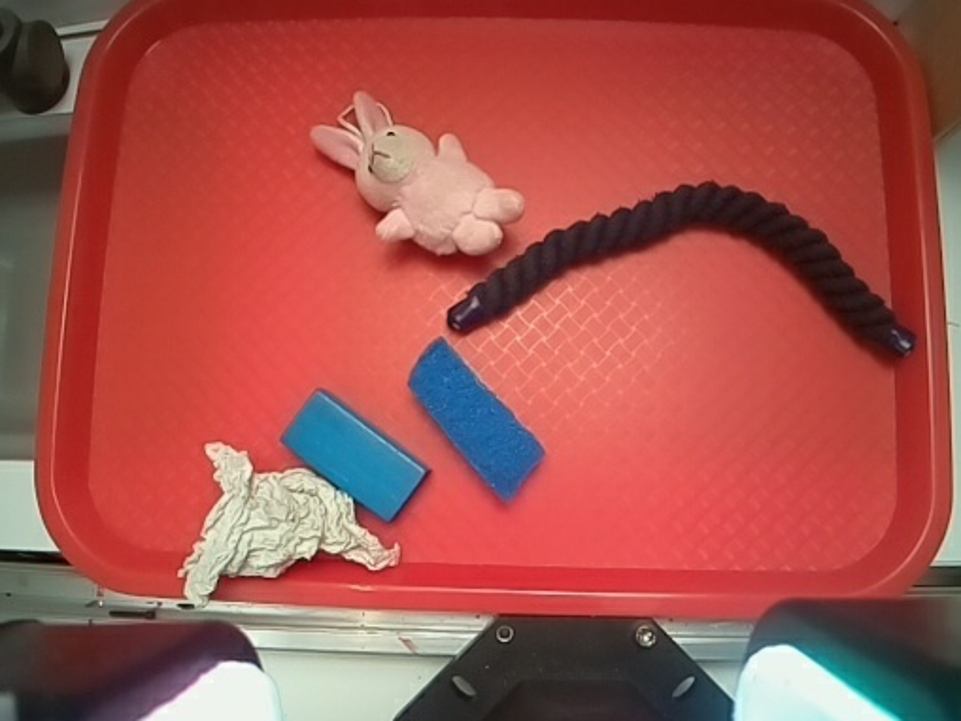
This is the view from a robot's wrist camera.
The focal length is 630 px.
**Is the right half of the image free of the off-white cloth seen at (270, 521)?**
Yes

**To slide the off-white cloth seen at (270, 521) away from the centre of the photo, which side of it should I push, right or left?**
Right

**In a 1x2 grid whose cells are indexed by increasing x, which cell contains the textured orange plastic tray seen at (744, 459), column 0 or column 1?**
Column 1

